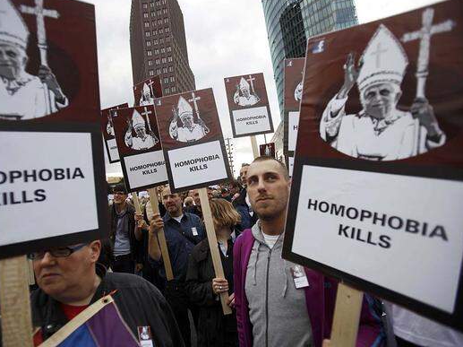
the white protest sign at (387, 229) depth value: 0.75 metres
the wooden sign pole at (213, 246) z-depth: 1.74 metres
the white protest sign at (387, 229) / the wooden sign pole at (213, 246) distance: 1.07 metres
